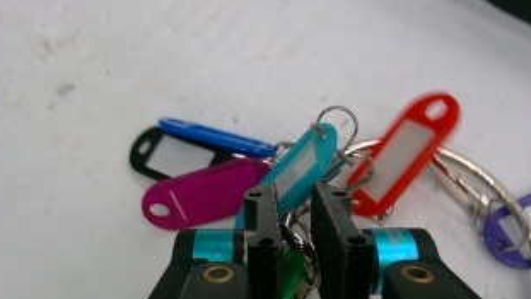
> Determine the physical width of the purple tag at pixel column 192, row 199.
[a] 2 cm [b] 4 cm
[a]
